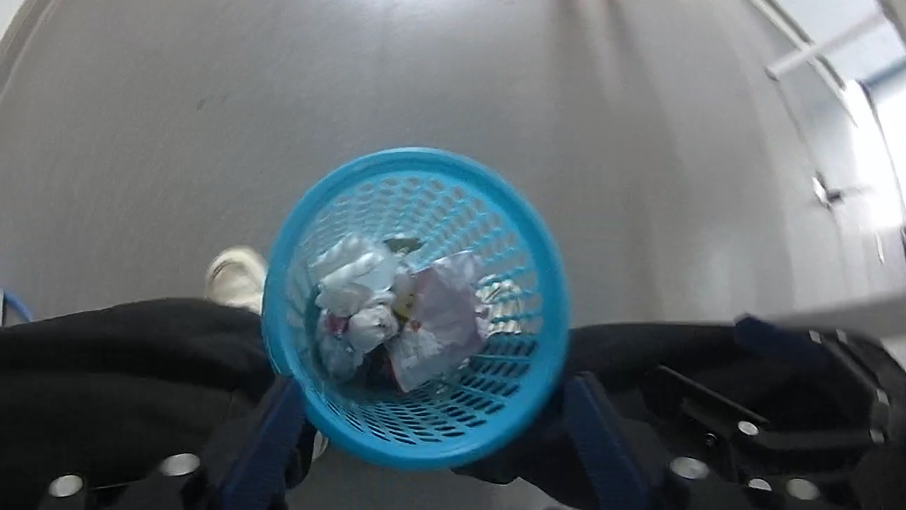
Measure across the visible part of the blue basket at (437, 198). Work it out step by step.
Real size ≈ 26.8 cm
Edges: (328, 175), (508, 441)
Size in pixels = √((508 − 328)² + (441 − 175)²) = 321 px
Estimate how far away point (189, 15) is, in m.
0.567
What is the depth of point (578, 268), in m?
0.711
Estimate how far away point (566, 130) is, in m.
0.763
